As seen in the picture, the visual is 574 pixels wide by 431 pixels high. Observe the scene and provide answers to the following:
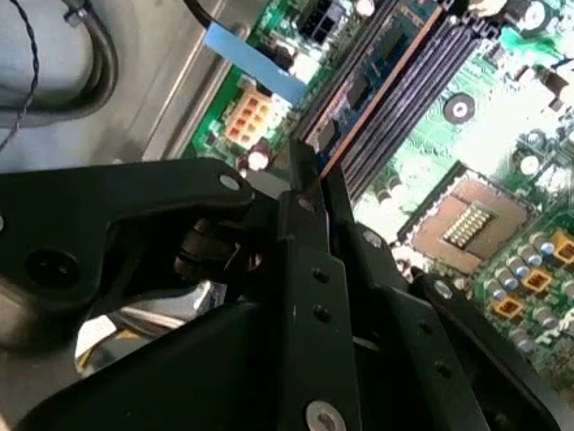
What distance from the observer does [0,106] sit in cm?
18.2

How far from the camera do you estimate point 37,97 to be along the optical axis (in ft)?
0.632

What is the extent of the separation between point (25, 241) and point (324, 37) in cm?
12.4

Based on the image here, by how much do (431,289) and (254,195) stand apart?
0.146ft

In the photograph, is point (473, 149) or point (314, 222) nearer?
point (314, 222)

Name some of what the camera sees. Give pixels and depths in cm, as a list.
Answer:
- slot bank (418, 73): 17.6 cm

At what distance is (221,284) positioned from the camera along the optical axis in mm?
111

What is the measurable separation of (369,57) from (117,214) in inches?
4.62

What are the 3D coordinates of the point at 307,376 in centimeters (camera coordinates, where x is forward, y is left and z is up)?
(6.9, -0.3, -2.1)

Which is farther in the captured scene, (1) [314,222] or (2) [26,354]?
(1) [314,222]

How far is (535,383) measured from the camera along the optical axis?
9.7cm

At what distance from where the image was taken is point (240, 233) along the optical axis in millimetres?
110

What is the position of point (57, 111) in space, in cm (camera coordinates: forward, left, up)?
(18.8, 8.5, 3.9)

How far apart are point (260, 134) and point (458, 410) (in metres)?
0.125

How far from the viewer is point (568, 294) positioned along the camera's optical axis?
243mm

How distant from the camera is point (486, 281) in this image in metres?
0.237

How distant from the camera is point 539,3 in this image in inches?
6.69

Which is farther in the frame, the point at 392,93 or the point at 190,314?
the point at 190,314
